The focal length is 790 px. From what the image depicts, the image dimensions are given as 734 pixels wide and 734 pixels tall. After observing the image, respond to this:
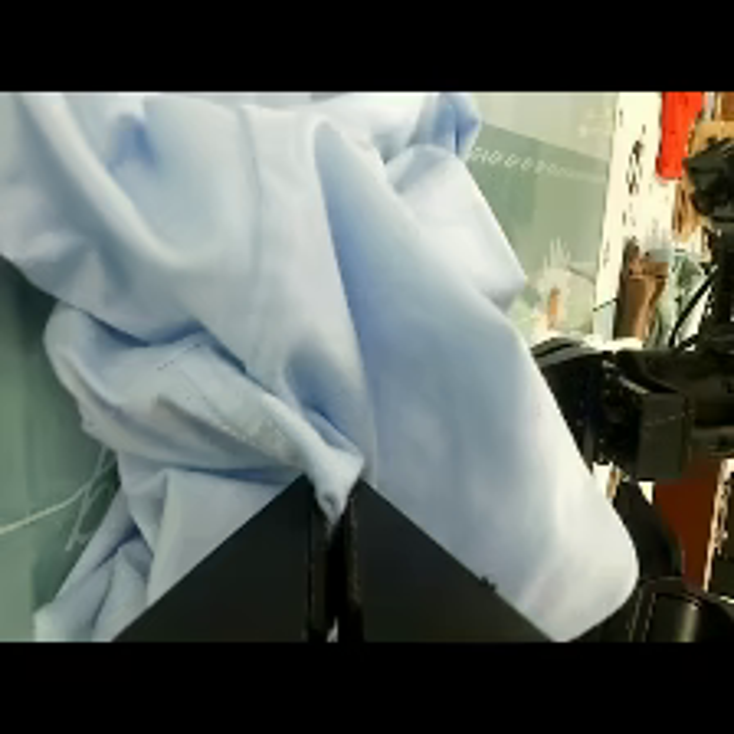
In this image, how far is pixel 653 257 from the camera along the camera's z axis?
3.633ft

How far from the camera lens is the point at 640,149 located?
91.8cm

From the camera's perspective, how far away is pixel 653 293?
43.19 inches

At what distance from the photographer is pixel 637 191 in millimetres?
933

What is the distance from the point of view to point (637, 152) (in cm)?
89.8

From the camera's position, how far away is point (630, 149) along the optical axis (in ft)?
2.848
